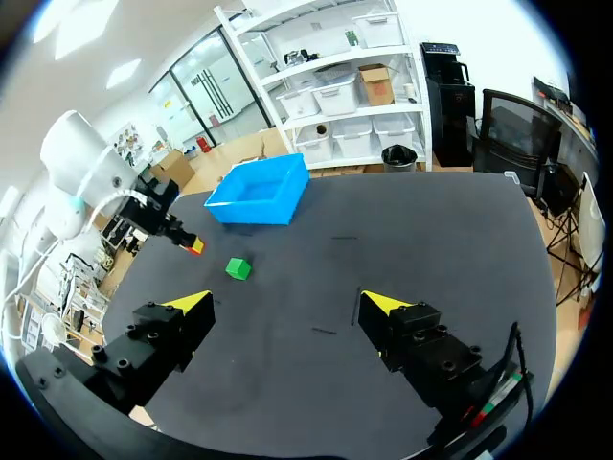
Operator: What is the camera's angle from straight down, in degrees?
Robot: 45°.
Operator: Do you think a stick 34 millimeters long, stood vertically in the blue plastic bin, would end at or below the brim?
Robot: Yes.
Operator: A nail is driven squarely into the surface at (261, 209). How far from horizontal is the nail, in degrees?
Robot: 2°.
